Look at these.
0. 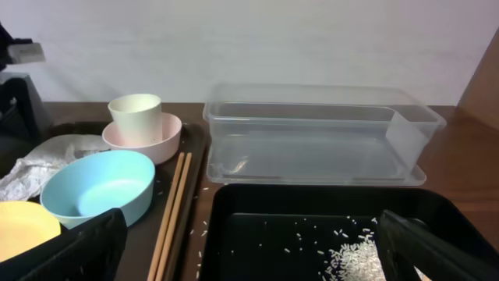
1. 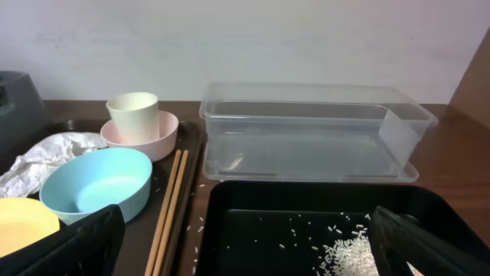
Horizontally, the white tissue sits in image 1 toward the left.
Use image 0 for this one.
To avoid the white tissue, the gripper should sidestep right.
